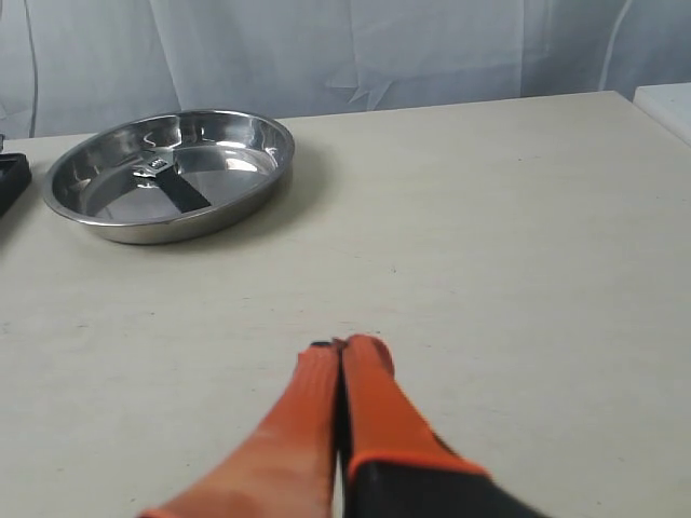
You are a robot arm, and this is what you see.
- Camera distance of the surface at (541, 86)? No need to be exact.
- 74 cm.
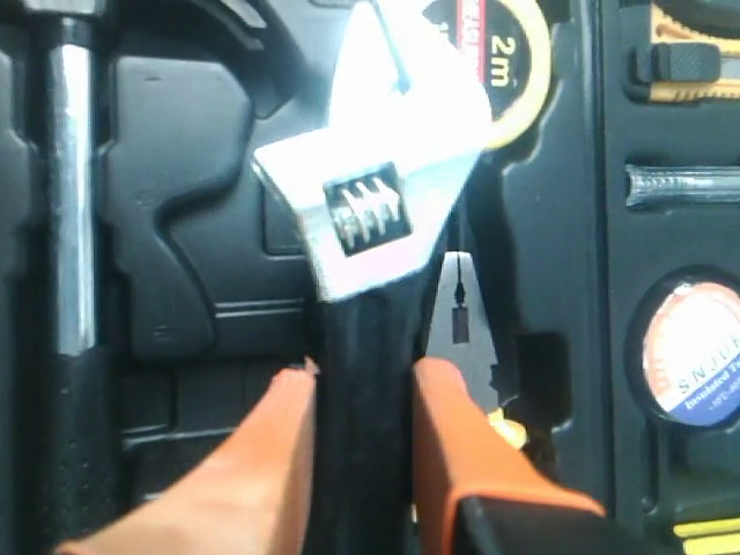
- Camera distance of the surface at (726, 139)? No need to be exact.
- 21 cm.
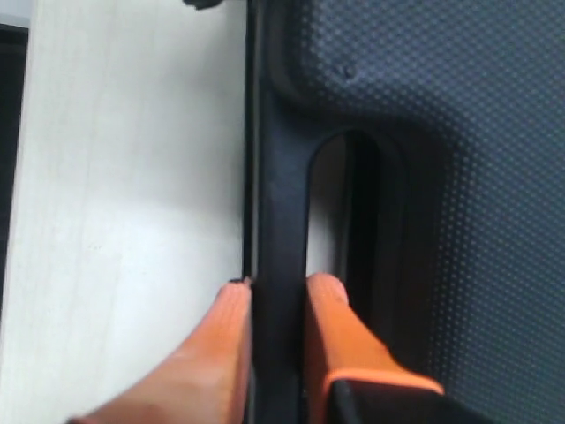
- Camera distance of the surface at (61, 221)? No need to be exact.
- 18 cm.
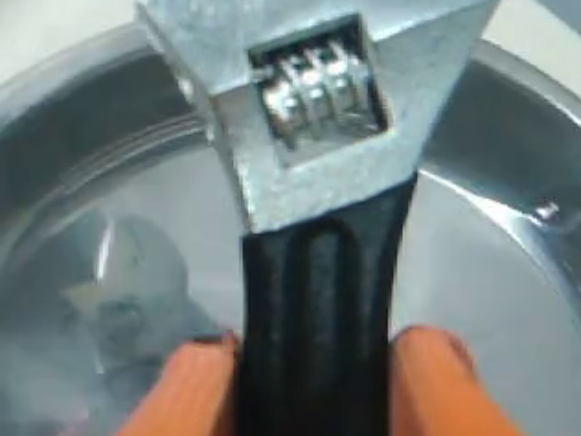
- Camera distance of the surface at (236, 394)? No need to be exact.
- 11 cm.
